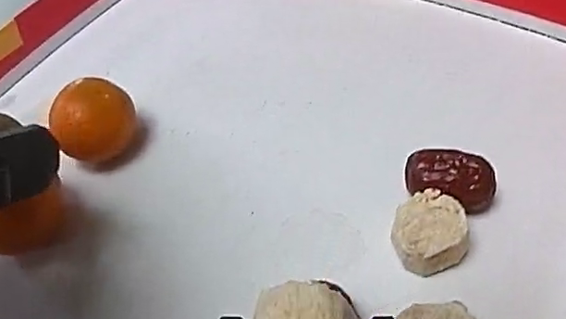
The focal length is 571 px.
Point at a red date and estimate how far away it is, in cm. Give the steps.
Location: (453, 175)
Edge pixels: (406, 161), (495, 192)
Size in the image = √((495 − 406)² + (192 − 161)²) = 94 px
Physical size ≈ 2.8 cm
Distance from the camera = focal length × physical size ÷ size in the image = 571 × 2.8 ÷ 94 = 17.0 cm
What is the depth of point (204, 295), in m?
0.158
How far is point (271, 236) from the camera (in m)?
0.170
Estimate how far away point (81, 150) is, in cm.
18.4
